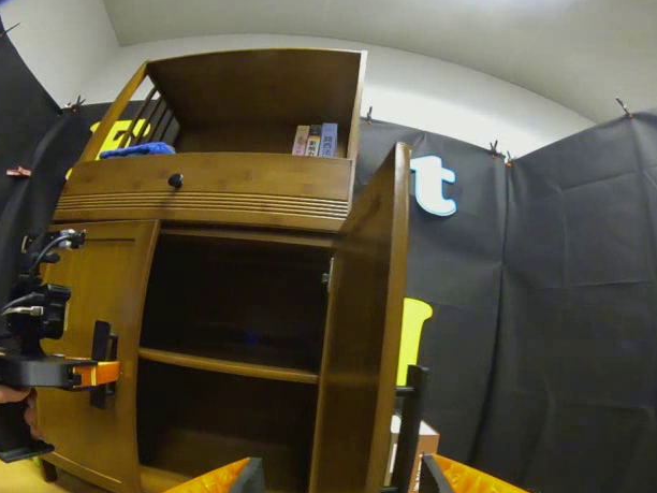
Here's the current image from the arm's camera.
What distance is the point at (119, 196) from the camera at? No need to be exact. around 53 centimeters
Tell me how far into the scene the point at (248, 71) sits, measured from the camera. No need to be exact. around 83 centimeters
What's the z-distance of the point at (223, 278) from the camera? No need to be exact. around 80 centimeters
Which one's nearer, the point at (565, 126) or the point at (500, 156)? the point at (500, 156)
which of the point at (320, 258) and the point at (219, 425) does the camera see from farther away the point at (219, 425)
